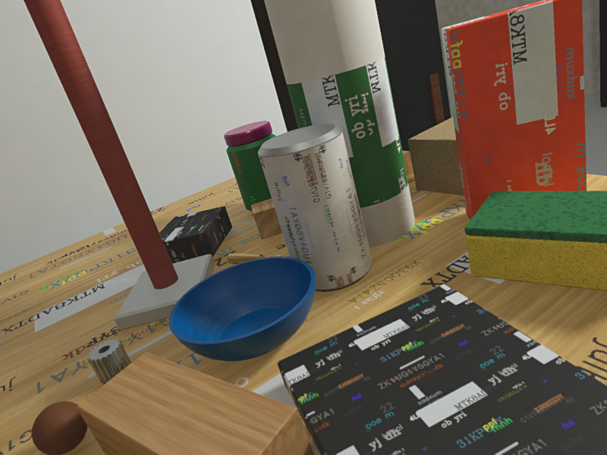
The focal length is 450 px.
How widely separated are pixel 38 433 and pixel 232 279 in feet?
0.532

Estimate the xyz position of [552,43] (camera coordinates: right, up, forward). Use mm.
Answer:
(181, 134, 328)

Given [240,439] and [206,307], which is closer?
[240,439]

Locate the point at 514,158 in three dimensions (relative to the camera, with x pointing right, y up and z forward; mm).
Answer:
(170, 56, 365)

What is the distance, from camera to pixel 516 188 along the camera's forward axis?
375 millimetres

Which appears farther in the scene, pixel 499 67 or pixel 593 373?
pixel 499 67

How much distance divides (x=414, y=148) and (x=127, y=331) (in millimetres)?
339

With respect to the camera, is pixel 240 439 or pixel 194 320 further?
pixel 194 320

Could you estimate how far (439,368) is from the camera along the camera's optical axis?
23.3 centimetres

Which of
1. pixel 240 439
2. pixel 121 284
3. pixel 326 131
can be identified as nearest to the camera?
pixel 240 439

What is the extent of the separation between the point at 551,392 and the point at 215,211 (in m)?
0.408

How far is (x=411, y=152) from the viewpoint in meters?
0.494

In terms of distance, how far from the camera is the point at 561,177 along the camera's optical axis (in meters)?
0.367

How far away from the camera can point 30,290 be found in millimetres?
544

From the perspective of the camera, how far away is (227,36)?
0.822 metres

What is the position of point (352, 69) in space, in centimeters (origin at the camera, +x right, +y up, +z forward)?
(3.9, 12.5, 35.5)

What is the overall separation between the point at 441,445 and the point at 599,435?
61mm

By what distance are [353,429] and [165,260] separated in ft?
0.842

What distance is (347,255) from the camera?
1.143 ft

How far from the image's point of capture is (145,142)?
2.573 ft

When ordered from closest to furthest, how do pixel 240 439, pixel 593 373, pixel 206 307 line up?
pixel 240 439, pixel 593 373, pixel 206 307

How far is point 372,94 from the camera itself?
36.8 cm

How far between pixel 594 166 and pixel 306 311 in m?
2.463
